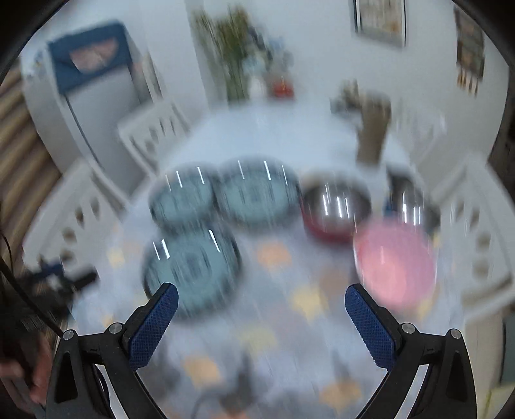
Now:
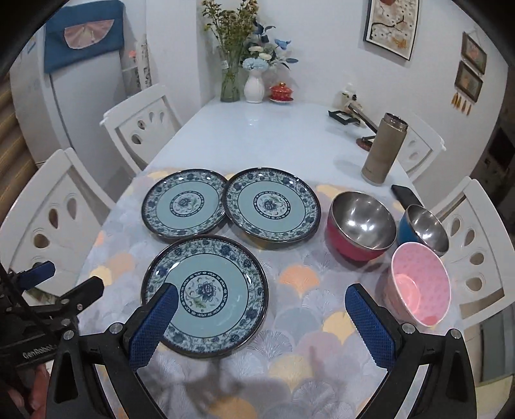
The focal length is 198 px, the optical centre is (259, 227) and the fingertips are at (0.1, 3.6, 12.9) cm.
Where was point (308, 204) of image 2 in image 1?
[291, 194]
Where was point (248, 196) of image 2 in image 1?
[237, 189]
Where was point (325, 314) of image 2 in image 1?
[294, 291]
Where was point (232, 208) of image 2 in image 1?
[220, 200]
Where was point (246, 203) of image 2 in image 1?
[235, 195]
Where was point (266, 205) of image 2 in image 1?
[253, 196]
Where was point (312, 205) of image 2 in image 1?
[294, 195]
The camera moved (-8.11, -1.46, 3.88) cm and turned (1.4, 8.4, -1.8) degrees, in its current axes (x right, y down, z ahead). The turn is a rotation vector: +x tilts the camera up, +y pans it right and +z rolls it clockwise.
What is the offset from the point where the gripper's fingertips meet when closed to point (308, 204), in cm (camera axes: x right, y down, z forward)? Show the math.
Match in image 1: (291, 194)
Lens distortion: small
Corrected for the turn = (291, 194) rotated by (-1.4, -8.4, 1.8) degrees = (263, 200)
Parallax in x = 263 − 308 = -45 px
Pixels from centre = 263 − 259 = 4 px
Depth = (focal length × move right − pixels from centre × move ahead) / parallax = (198 × (-8.11) − 4 × 3.88) / (-45) = (-1605.78 − 15.52) / (-45) = -1621.3 / (-45) = 36.0 cm
Right of the camera ≈ 9.2 cm
Down from the camera ≈ -4.3 cm
From the fingertips = (right, down, depth) − fingertips = (9.2, -4.3, 36.0) − (0.1, 3.6, 12.9) = (9.1, -7.9, 23.1) cm
Would the fingertips close on that exact spot? no
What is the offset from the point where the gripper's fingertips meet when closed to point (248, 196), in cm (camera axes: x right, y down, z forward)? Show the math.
Match in image 1: (237, 189)
Lens distortion: small
Corrected for the turn = (237, 189) rotated by (-1.4, -8.4, 1.8) degrees = (208, 192)
Parallax in x = 208 − 248 = -40 px
Pixels from centre = 208 − 259 = -51 px
Depth = (focal length × move right − pixels from centre × move ahead) / parallax = (198 × (-8.11) − (-51) × 3.88) / (-40) = (-1605.78 − (-197.88)) / (-40) = -1407.9 / (-40) = 35.2 cm
Right of the camera ≈ -1.9 cm
Down from the camera ≈ -5.7 cm
From the fingertips = (right, down, depth) − fingertips = (-1.9, -5.7, 35.2) − (0.1, 3.6, 12.9) = (-2.0, -9.3, 22.3) cm
Would the fingertips close on that exact spot? no
